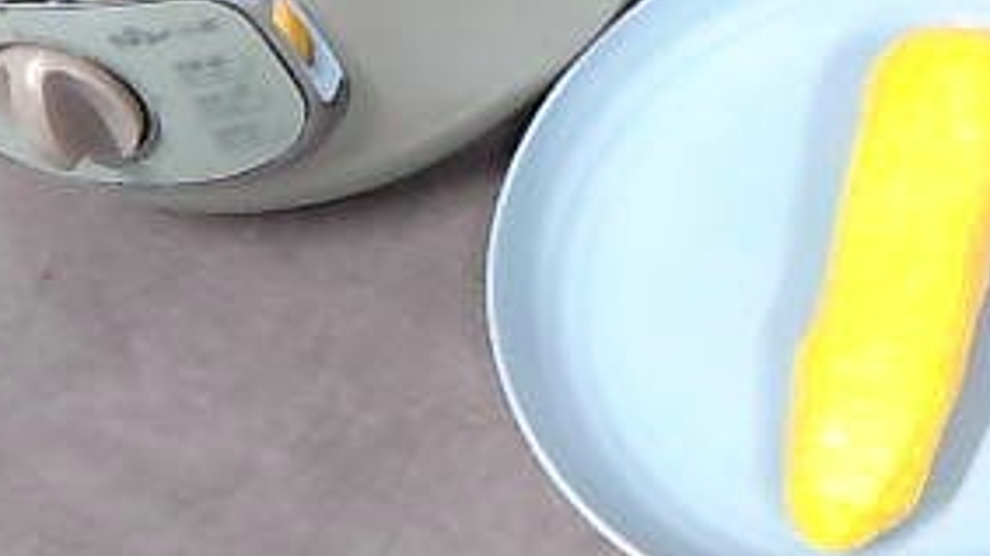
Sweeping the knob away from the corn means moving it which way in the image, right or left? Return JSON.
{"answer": "left"}
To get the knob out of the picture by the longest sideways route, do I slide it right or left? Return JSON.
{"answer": "right"}
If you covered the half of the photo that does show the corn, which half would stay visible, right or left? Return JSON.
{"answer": "left"}
